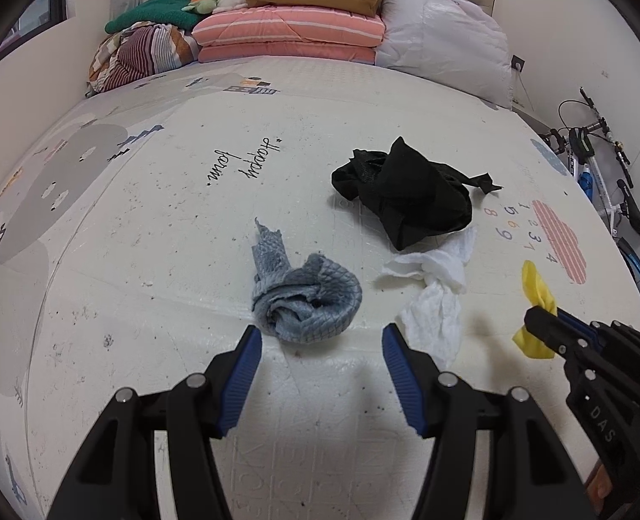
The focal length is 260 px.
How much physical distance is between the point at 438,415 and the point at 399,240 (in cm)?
16.3

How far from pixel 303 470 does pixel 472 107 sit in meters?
0.79

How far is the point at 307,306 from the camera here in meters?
0.13

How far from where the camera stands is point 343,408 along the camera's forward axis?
145mm

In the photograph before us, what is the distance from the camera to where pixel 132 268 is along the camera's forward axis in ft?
0.58

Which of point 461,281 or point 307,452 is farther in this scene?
point 461,281

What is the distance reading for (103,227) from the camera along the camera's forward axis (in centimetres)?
18.8

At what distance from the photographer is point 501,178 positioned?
12.79 inches

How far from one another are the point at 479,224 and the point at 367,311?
0.18 meters

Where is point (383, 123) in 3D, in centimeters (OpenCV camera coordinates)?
(10.0, -21.6, 35.9)

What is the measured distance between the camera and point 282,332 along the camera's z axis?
144 millimetres

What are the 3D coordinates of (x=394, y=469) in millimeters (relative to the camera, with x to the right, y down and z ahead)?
(49, 136, 123)

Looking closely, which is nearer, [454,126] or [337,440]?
[337,440]

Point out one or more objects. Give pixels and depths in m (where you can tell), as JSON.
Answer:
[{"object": "crumpled grey-blue cloth", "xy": [305, 295], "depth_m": 0.133}, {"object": "white crumpled tissue", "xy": [436, 295], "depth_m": 0.178}, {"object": "bicycle", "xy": [598, 160]}, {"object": "bow", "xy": [536, 287], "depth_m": 0.119}]

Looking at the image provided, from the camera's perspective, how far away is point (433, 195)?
0.17 metres

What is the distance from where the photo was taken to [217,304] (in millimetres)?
174

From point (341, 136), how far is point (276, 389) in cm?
30.6

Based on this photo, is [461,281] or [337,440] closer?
[337,440]
